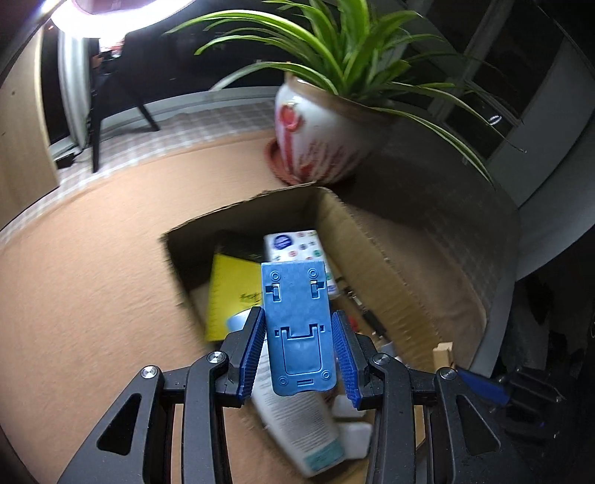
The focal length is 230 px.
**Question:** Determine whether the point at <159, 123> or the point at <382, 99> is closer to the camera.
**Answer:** The point at <382, 99>.

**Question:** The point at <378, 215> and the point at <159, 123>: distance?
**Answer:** 0.464 m.

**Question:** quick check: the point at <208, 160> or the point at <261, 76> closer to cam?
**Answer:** The point at <208, 160>.

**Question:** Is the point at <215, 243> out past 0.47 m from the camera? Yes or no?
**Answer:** No.

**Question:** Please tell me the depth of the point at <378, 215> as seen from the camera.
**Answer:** 0.352 m.

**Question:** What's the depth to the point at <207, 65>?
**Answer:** 0.366 m.

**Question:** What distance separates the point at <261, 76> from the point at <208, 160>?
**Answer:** 0.352 m.

